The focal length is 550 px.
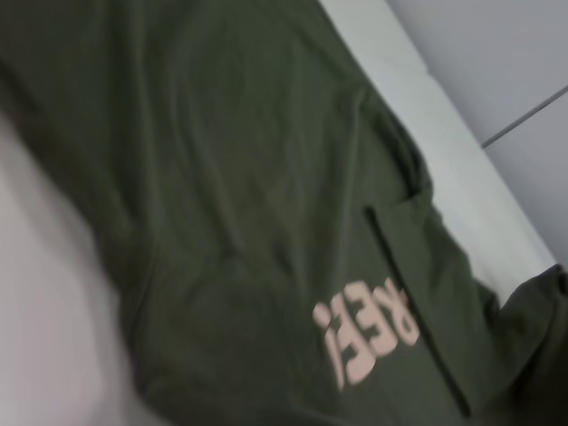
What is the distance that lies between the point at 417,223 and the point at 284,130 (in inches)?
6.14

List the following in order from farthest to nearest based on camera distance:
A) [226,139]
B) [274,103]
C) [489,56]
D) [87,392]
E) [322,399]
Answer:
1. [489,56]
2. [274,103]
3. [226,139]
4. [322,399]
5. [87,392]

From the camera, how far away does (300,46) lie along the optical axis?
0.579m

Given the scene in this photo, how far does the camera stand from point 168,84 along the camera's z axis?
1.207ft

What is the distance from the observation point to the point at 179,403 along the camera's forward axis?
239 millimetres

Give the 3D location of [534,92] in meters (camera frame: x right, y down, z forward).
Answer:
(0.404, -0.194, 0.906)

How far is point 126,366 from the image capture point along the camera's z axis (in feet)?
0.790

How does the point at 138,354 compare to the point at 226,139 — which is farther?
the point at 226,139

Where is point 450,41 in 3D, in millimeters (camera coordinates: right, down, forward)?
(291, -300, 978)

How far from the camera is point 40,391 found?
20.9 cm

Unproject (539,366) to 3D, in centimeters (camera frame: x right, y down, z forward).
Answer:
(20.9, 12.6, 45.8)

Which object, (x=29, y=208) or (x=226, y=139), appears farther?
(x=226, y=139)

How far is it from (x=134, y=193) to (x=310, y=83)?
30.1 cm

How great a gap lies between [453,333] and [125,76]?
12.57 inches

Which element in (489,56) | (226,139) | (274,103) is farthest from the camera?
(489,56)

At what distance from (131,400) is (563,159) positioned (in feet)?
2.770

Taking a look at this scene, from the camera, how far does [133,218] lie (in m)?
0.278

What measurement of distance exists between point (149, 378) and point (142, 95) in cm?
17.4

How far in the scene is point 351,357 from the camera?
0.344 meters

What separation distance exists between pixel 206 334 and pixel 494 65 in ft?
2.748

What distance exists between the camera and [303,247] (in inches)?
14.45

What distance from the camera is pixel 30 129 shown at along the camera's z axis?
27.2 centimetres

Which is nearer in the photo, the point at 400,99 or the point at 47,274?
the point at 47,274
